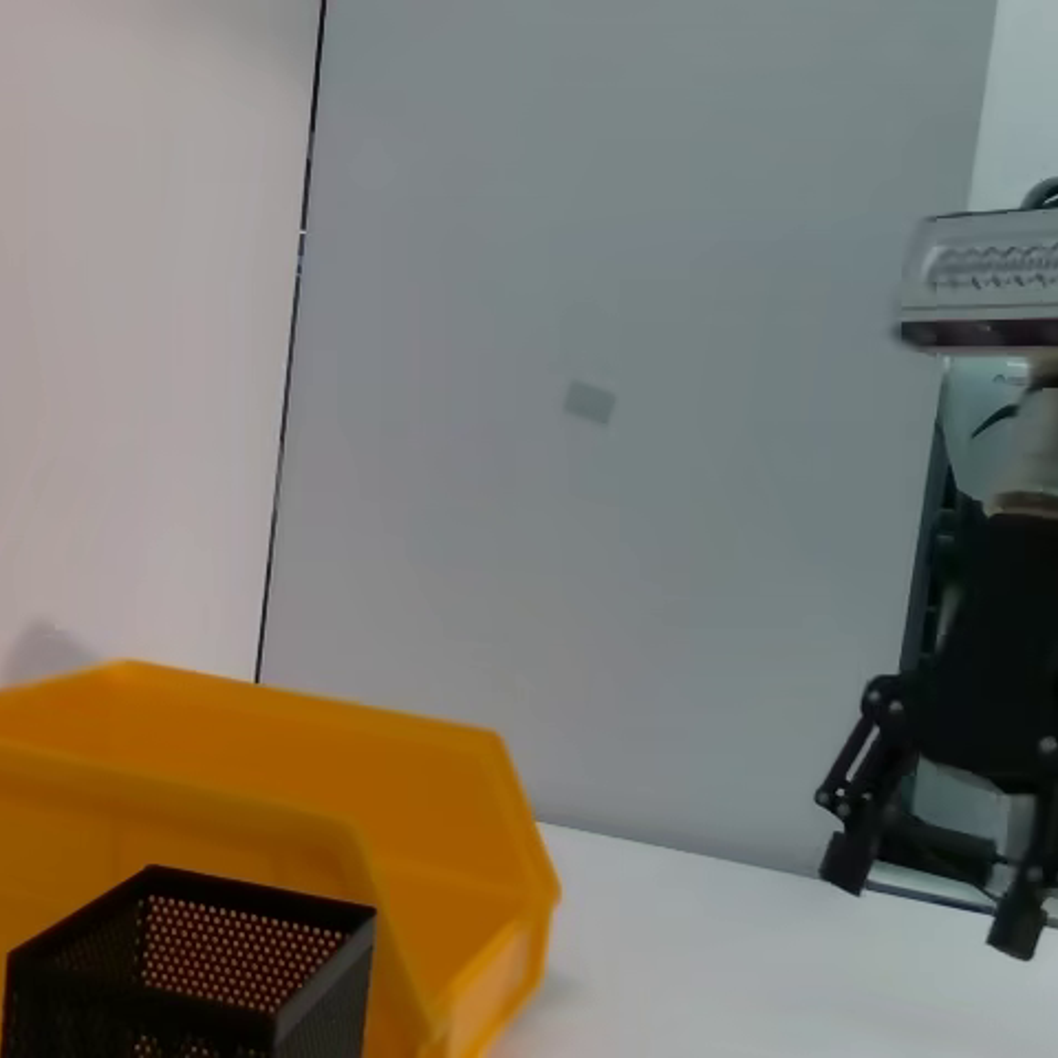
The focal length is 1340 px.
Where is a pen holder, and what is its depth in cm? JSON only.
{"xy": [186, 970], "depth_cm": 39.6}
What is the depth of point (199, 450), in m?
0.779
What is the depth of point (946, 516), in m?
2.423
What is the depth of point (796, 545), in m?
0.806
